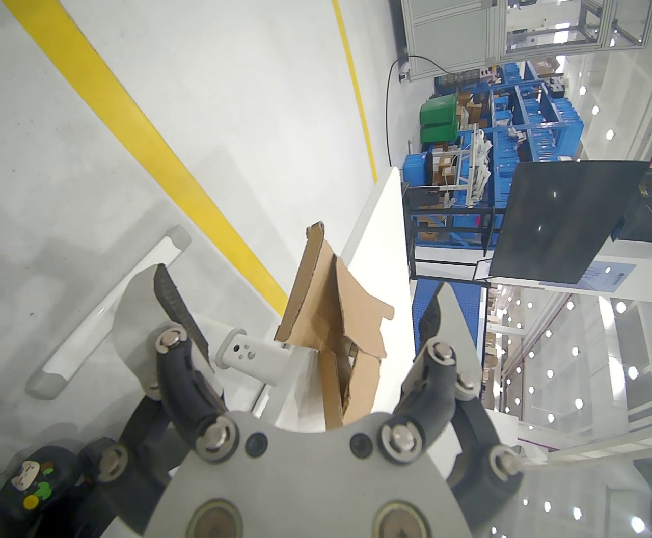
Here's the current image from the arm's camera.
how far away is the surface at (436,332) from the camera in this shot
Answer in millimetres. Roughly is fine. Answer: 94
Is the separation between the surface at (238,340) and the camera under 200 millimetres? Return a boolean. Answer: False
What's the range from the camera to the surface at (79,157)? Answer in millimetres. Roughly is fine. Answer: 490
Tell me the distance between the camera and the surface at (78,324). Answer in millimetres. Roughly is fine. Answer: 518
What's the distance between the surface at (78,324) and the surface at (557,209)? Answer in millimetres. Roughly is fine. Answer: 2970
